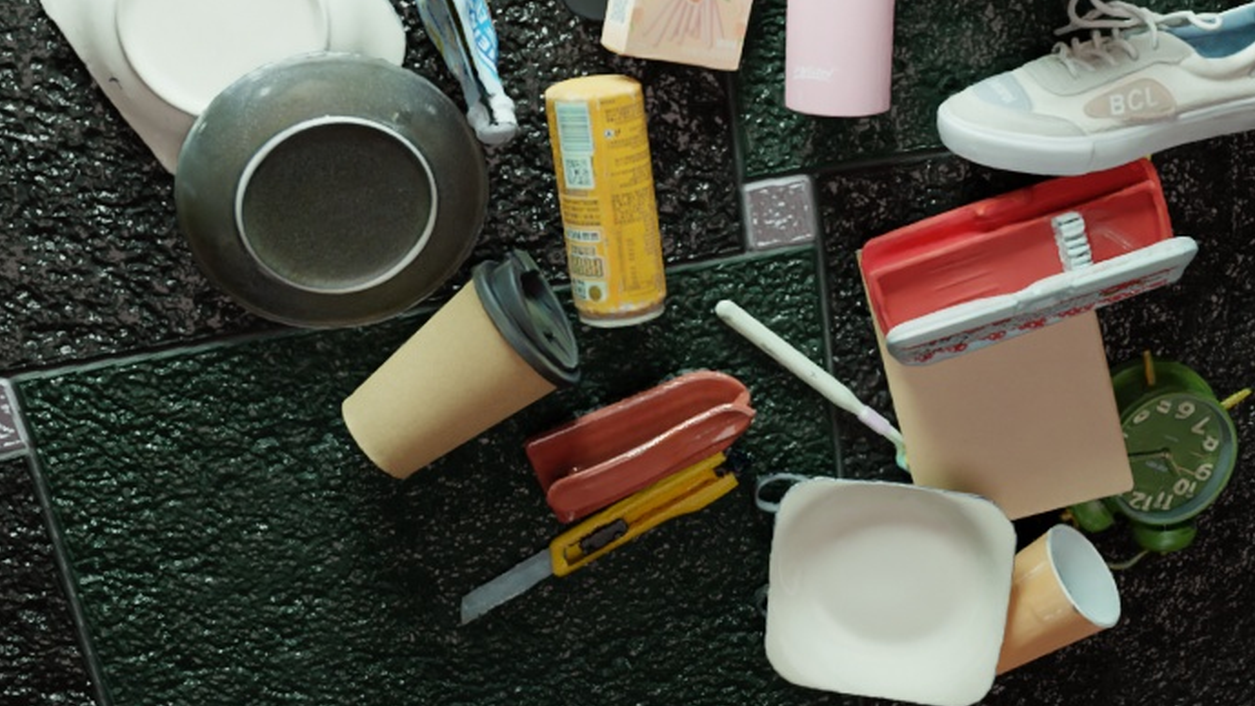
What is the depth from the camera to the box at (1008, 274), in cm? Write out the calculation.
Edge pixels: (870, 310), (1166, 213)
Physical size parallel to the image plane ≈ 19.7 cm
Size in pixels = sqrt((1166 - 870)^2 + (310 - 213)^2) = 311 px
Focal length ≈ 1670 px
Depth = focal length * physical size / size in pixels = 1670 * 19.7 / 311 = 105.8 cm
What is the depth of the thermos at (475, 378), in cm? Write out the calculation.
Edge pixels: (346, 429), (563, 306)
Physical size parallel to the image plane ≈ 15.2 cm
Size in pixels = sqrt((563 - 346)^2 + (429 - 306)^2) = 249 px
Depth = focal length * physical size / size in pixels = 1670 * 15.2 / 249 = 101.9 cm
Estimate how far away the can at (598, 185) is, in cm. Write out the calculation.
Edge pixels: (590, 75), (626, 325)
Physical size parallel to the image plane ≈ 15.4 cm
Size in pixels = sqrt((626 - 590)^2 + (325 - 75)^2) = 253 px
Depth = focal length * physical size / size in pixels = 1670 * 15.4 / 253 = 101.7 cm
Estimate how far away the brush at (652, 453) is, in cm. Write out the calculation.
Edge pixels: (542, 488), (748, 389)
Physical size parallel to the image plane ≈ 14.7 cm
Size in pixels = sqrt((748 - 542)^2 + (488 - 389)^2) = 229 px
Depth = focal length * physical size / size in pixels = 1670 * 14.7 / 229 = 107.2 cm
